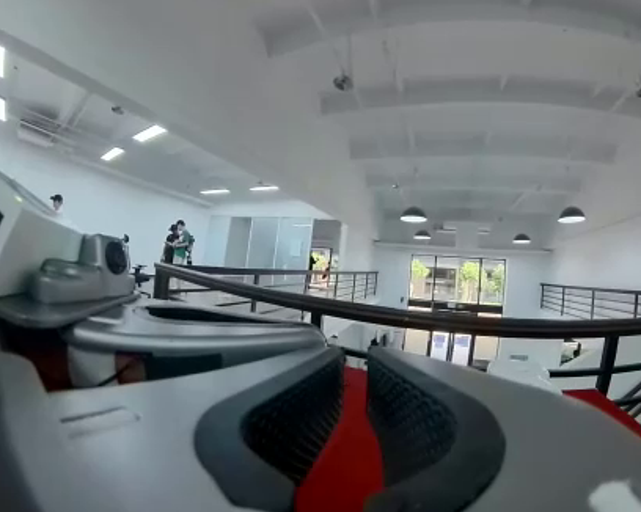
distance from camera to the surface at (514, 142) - 332.6 centimetres
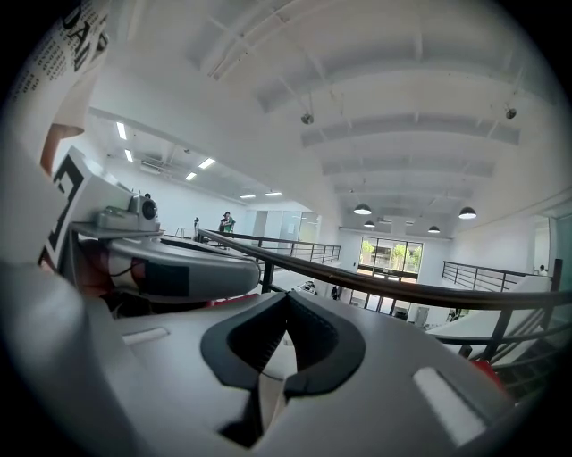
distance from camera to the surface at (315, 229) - 583.7 centimetres
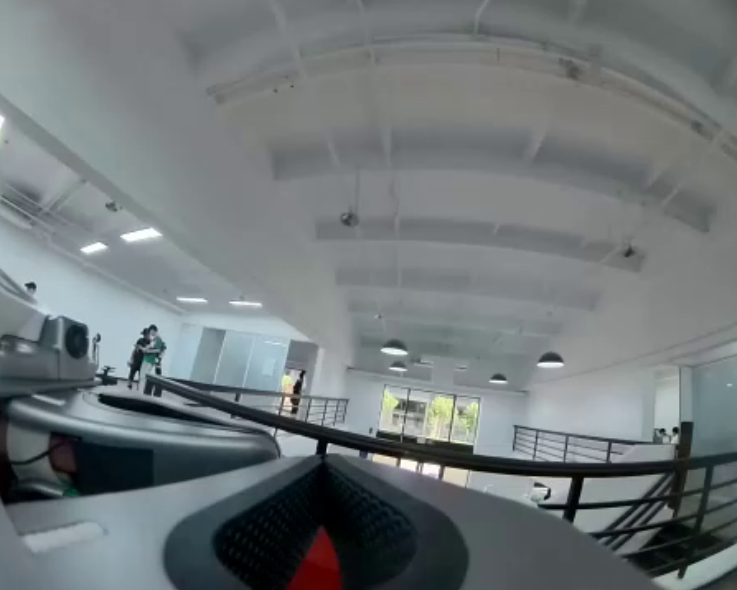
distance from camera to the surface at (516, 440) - 640.2 centimetres
